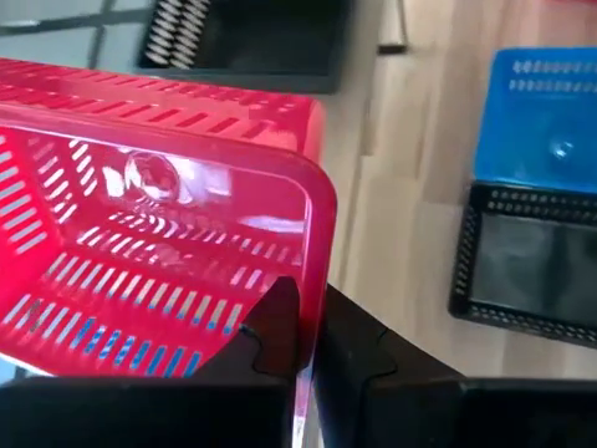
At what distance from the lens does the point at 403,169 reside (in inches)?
16.27

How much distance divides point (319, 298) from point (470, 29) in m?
0.428

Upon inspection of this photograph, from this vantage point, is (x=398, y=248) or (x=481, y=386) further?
(x=398, y=248)

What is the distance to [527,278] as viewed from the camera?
361 millimetres

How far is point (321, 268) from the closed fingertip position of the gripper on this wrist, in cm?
3.0

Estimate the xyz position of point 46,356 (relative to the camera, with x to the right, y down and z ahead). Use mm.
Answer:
(-97, 51, 148)

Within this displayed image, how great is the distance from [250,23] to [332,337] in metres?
0.313

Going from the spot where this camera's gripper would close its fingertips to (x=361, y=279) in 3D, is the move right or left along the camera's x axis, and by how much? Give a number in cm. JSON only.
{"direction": "right", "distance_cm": 5.9}

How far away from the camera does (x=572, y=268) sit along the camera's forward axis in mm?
351

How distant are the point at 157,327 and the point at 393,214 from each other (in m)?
0.294

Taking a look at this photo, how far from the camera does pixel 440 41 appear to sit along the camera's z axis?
425 mm

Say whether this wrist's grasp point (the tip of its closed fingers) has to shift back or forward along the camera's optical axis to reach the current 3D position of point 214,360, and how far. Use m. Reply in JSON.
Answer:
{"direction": "back", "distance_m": 0.047}

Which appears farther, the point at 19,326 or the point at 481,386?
the point at 19,326

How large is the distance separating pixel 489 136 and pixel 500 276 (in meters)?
0.123

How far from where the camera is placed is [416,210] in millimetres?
402

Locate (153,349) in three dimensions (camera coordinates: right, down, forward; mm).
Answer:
(-57, 49, 155)

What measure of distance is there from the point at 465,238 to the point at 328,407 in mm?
317

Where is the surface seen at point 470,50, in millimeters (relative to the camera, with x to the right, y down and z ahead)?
(171, -173, 413)

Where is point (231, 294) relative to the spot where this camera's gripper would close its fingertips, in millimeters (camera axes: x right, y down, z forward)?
(-31, 10, 60)

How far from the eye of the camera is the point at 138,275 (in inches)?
6.98

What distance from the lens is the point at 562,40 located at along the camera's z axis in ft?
1.271

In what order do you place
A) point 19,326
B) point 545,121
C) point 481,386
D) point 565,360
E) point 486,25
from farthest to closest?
point 486,25 > point 545,121 > point 565,360 > point 19,326 > point 481,386

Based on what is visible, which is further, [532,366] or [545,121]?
[545,121]

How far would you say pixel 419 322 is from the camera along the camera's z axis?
0.383 m

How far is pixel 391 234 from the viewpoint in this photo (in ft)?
1.332

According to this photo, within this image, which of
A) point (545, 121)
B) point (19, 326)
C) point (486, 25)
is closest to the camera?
point (19, 326)

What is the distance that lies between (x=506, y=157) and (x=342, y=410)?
36.6 centimetres
